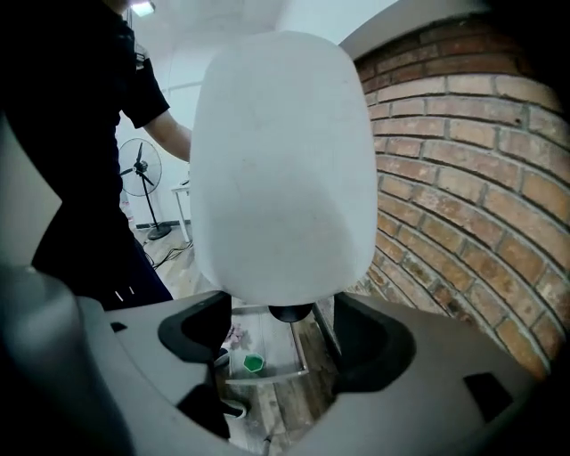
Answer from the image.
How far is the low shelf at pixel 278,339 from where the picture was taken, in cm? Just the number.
48.9

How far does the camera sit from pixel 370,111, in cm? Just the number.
34.5

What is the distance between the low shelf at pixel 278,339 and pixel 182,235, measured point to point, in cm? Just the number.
199.1

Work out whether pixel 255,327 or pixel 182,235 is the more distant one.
pixel 182,235

